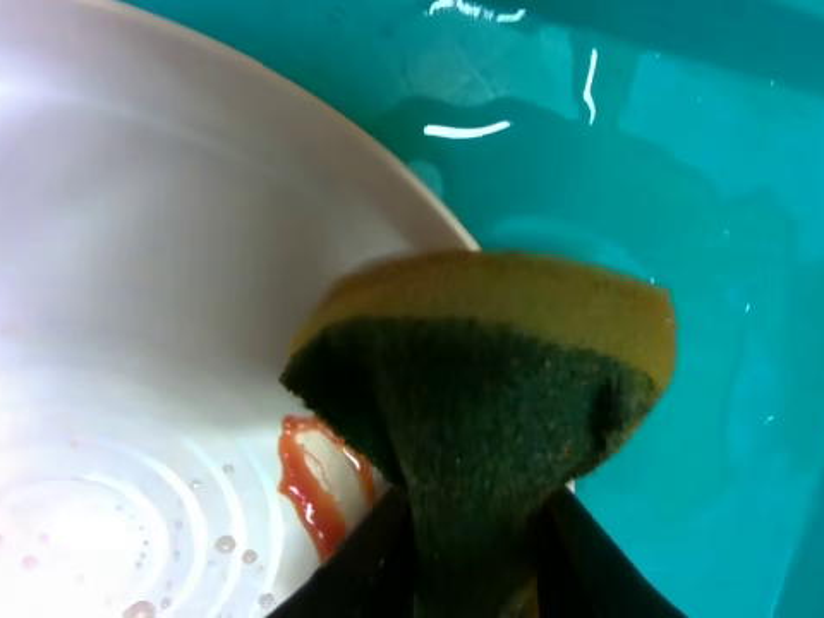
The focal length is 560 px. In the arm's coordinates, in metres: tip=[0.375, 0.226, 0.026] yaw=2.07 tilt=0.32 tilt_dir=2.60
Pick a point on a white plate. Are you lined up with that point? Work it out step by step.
White plate: pixel (105, 327)
Spot straight below the gripper: (476, 511)
Offset right in the picture: about -0.058 m
Offset up in the picture: about 0.032 m
Picture right, in the arm's axes = (cos(yaw), sin(yaw)) = (cos(2.07), sin(2.07)) = (-0.479, 0.878)
Picture up, in the arm's axes = (-sin(yaw), cos(yaw)) = (-0.878, -0.479)
Move = offset right * picture right + offset up * picture up = -0.058 * (-0.479, 0.878) + 0.032 * (-0.878, -0.479) = (0.000, -0.066) m
New position = tip + move = (0.375, 0.226) + (0.000, -0.066) = (0.375, 0.160) m
Distance to move = sqrt(0.000^2 + (-0.066)^2) = 0.066 m
Lined up (within 0.02 m)? 0.066 >= 0.02, so no
